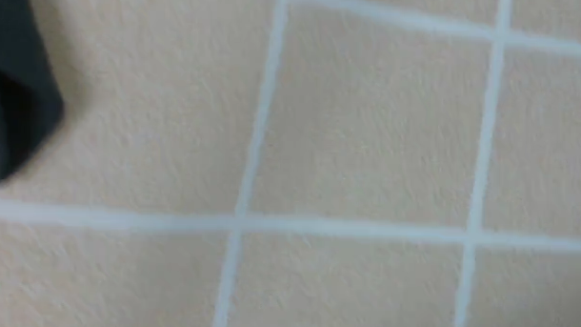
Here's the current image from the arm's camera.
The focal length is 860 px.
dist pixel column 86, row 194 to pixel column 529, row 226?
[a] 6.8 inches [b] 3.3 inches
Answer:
b
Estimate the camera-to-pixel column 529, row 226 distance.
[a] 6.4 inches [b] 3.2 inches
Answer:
a
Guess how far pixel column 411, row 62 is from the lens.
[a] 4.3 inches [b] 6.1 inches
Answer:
b
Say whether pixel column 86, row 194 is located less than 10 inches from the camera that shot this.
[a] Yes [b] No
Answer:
a
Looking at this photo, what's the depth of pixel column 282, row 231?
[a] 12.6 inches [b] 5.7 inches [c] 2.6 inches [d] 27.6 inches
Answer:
b
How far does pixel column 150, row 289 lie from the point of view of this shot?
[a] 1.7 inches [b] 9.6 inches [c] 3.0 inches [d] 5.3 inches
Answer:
d
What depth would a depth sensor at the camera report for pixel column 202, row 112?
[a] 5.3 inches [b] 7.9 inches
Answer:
a
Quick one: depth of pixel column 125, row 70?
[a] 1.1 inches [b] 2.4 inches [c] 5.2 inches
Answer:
c
